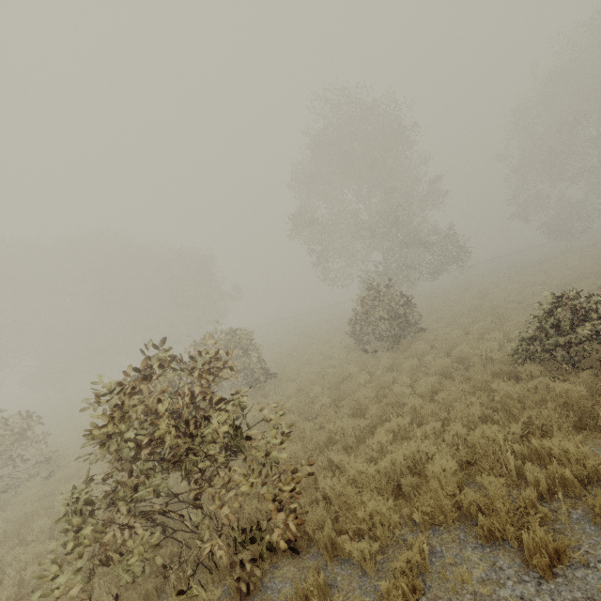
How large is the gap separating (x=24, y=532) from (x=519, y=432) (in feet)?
37.7

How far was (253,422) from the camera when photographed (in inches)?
397

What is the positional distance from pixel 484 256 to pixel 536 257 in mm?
27959

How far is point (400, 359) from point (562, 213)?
30.7 metres

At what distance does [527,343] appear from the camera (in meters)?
8.14

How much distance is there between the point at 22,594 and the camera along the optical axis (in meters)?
5.79

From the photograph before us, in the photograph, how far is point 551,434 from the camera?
5504mm

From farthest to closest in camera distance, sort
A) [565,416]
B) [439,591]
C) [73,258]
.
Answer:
[73,258] → [565,416] → [439,591]

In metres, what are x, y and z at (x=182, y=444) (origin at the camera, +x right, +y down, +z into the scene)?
(-1.66, 2.03, 4.24)

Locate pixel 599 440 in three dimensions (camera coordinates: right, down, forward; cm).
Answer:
(529, 248, 532)

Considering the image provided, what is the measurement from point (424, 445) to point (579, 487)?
7.29 ft

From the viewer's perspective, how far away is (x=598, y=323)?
23.9 feet

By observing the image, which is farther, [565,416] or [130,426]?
[565,416]

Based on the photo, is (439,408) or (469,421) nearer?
(469,421)

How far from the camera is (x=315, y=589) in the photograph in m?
3.77

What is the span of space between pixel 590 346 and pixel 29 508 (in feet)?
48.4

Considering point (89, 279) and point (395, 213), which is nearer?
point (395, 213)

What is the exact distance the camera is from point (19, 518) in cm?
808

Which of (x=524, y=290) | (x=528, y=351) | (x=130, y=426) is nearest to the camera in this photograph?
(x=130, y=426)

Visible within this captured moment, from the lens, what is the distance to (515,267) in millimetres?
27781

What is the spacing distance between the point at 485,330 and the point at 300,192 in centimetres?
2003

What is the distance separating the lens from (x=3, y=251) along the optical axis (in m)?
28.8
